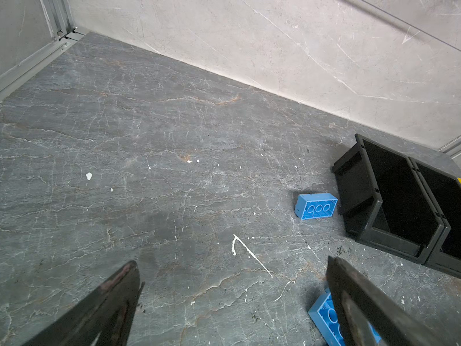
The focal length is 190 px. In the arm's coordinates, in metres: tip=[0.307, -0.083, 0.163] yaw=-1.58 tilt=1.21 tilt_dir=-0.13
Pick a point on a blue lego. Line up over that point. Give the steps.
Blue lego: at (314, 206)
Where the gripper would land: (192, 314)
Offset right in the image ~ 0.169 m
Offset up in the image ~ 0.132 m
Image right, in the arm's axes = (cos(yaw), sin(yaw)) = (cos(-1.58), sin(-1.58)) = (-0.009, -1.000)
Image up, in the arm's axes = (-sin(yaw), cos(yaw)) = (1.000, -0.009)
Move = offset right * image right + offset up * image up = 0.169 * (-0.009, -1.000) + 0.132 * (1.000, -0.009) = (0.130, -0.170) m
Target = tip + move = (0.307, -0.083) + (0.130, -0.170) = (0.437, -0.253) m
Length of the move = sqrt(0.130**2 + (-0.170)**2) = 0.214 m
Lined up before moving (within 0.02 m)? 0.214 >= 0.02, so no
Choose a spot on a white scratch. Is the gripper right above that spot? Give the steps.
White scratch: at (235, 238)
Where the gripper would land: (192, 314)
Offset right in the image ~ 0.046 m
Offset up in the image ~ 0.078 m
Image right, in the arm's axes = (cos(yaw), sin(yaw)) = (cos(-1.58), sin(-1.58)) = (-0.009, -1.000)
Image up, in the arm's axes = (-sin(yaw), cos(yaw)) = (1.000, -0.009)
Move = offset right * image right + offset up * image up = 0.046 * (-0.009, -1.000) + 0.078 * (1.000, -0.009) = (0.078, -0.047) m
Target = tip + move = (0.307, -0.083) + (0.078, -0.047) = (0.385, -0.130) m
Length of the move = sqrt(0.078**2 + (-0.047)**2) = 0.091 m
Lined up (within 0.02 m)? 0.091 >= 0.02, so no
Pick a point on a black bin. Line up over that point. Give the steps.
Black bin: at (387, 209)
Where the gripper would land: (192, 314)
Offset right in the image ~ 0.353 m
Offset up in the image ~ 0.160 m
Image right, in the arm's axes = (cos(yaw), sin(yaw)) = (cos(-1.58), sin(-1.58)) = (-0.009, -1.000)
Image up, in the arm's axes = (-sin(yaw), cos(yaw)) = (1.000, -0.009)
Move = offset right * image right + offset up * image up = 0.353 * (-0.009, -1.000) + 0.160 * (1.000, -0.009) = (0.157, -0.354) m
Target = tip + move = (0.307, -0.083) + (0.157, -0.354) = (0.464, -0.437) m
Length of the move = sqrt(0.157**2 + (-0.354)**2) = 0.387 m
Lined up before moving (within 0.02 m)? 0.387 >= 0.02, so no
